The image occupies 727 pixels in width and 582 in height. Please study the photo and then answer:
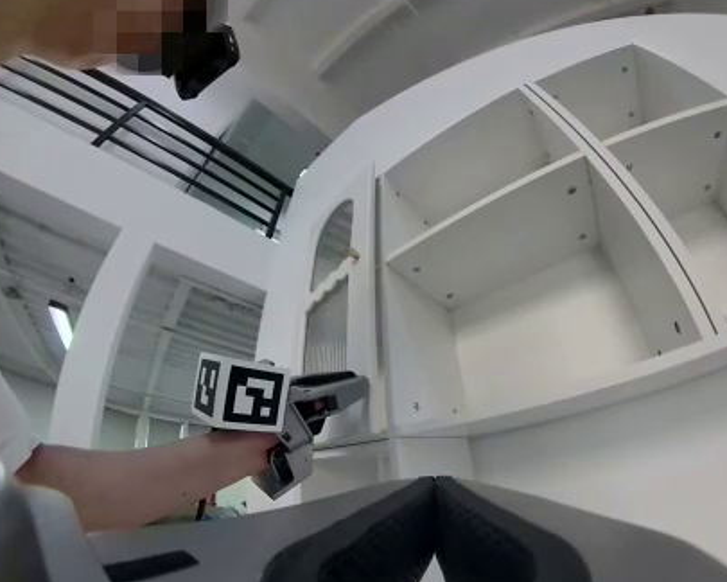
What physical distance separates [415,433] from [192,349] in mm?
3361

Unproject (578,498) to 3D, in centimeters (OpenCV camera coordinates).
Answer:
(34.3, 33.9, 27.1)

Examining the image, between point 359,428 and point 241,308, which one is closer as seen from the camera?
point 359,428

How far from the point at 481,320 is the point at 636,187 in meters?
0.408

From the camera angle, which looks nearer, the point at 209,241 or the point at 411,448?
the point at 411,448

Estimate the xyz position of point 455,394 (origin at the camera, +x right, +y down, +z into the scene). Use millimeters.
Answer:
(180, 208, 498)

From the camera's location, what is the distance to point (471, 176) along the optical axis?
27.37 inches

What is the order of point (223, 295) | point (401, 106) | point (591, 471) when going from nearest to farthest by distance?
point (591, 471) → point (401, 106) → point (223, 295)

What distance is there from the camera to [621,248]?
0.306m

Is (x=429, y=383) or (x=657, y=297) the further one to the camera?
(x=429, y=383)

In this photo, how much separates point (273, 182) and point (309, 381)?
2.780m

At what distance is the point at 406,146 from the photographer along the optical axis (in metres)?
1.313

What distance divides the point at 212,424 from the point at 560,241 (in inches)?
23.88

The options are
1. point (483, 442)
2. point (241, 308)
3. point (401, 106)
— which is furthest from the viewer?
point (241, 308)

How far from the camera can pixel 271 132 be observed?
4.762 metres

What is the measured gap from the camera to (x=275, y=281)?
1873 mm

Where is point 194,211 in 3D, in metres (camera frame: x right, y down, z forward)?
(-1.146, -0.558, 1.806)

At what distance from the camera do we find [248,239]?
204.0cm

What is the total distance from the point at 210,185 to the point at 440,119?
1.974m

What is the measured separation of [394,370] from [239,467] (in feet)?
0.819

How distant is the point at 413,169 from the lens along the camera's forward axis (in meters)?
0.700

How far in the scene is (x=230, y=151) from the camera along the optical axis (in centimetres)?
249.1

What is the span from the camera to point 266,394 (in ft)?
0.838
